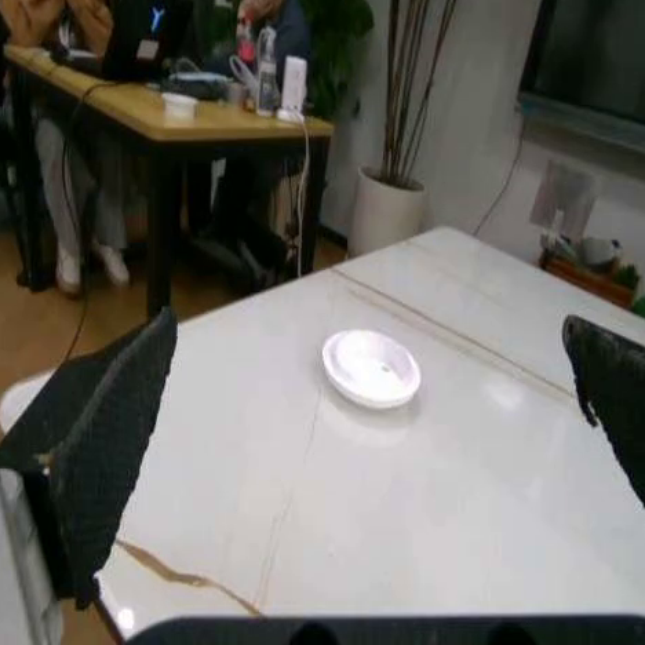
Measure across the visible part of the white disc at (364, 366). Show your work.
Actual size ≈ 9.1 cm
Edge pixels: (322, 345), (416, 392)
Size in the image = √((416 - 322)² + (392 - 345)²) = 105 px
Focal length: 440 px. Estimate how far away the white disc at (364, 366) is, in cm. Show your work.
Distance from the camera = focal length · actual size / size in the image = 440 · 9.1 / 105 = 38.1 cm
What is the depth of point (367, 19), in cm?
236.0
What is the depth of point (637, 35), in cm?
177.2
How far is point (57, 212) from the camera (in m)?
1.753
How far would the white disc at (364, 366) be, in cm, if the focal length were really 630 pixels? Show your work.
Distance from the camera = focal length · actual size / size in the image = 630 · 9.1 / 105 = 54.6 cm
